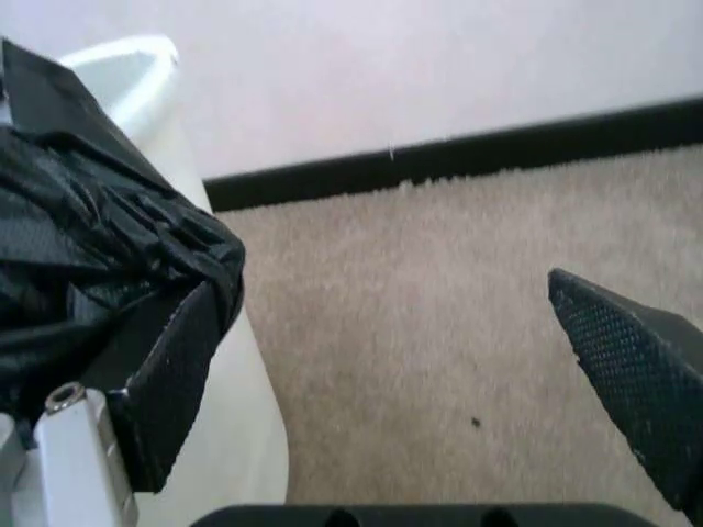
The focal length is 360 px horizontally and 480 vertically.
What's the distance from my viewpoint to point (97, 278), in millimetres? approximately 87 millimetres
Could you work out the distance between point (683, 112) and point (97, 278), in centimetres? approximately 63.0 centimetres
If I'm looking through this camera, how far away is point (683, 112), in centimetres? approximately 45.2 centimetres
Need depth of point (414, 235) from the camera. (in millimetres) approximately 489 millimetres
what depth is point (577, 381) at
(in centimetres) approximately 31.8 centimetres
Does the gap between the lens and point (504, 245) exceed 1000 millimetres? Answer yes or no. no
